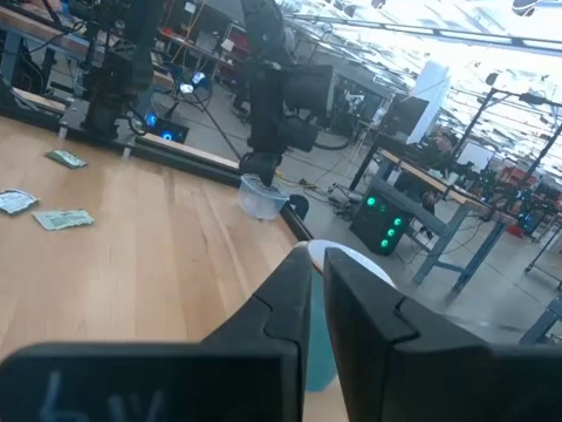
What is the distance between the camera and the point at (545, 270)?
The depth is 178.2 in.
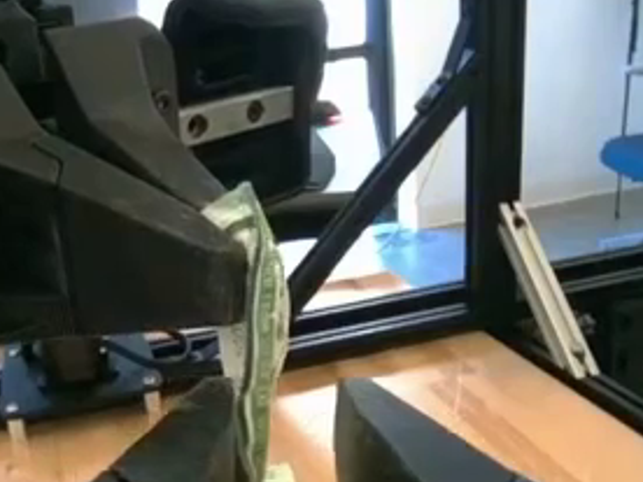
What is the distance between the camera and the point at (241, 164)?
The depth is 8.7 in.
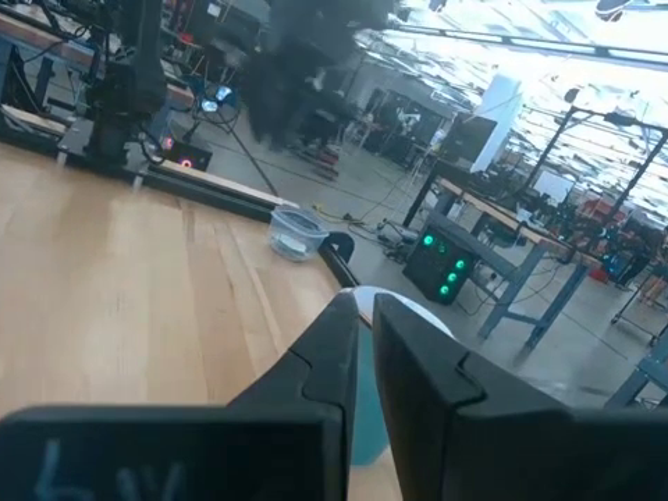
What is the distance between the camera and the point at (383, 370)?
The depth is 3.7 in.
